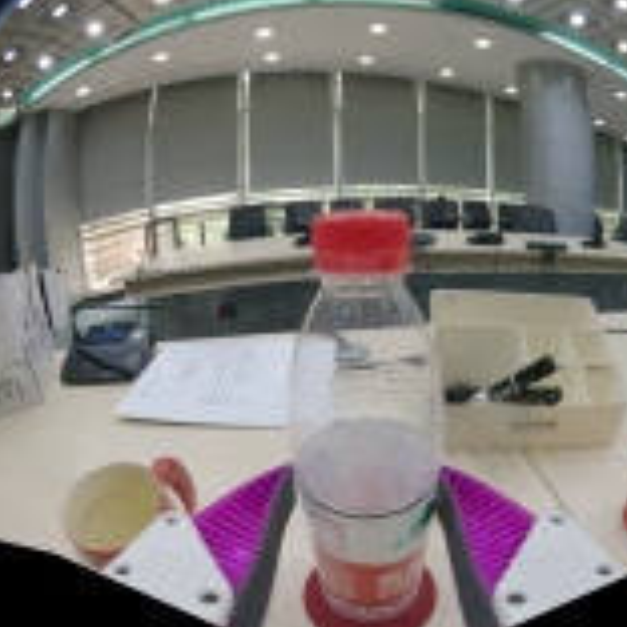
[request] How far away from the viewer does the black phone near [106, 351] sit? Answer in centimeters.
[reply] About 53.5 cm from the camera.
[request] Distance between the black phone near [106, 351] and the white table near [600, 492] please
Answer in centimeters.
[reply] Approximately 71.3 cm.
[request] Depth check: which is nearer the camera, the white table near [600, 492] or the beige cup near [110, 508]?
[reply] Pretty sure it's the beige cup.
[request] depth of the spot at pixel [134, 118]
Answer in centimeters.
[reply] Its depth is about 402.1 cm.
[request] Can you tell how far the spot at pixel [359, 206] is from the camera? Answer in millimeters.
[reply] Roughly 4900 mm.
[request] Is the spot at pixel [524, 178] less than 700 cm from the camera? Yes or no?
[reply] Yes
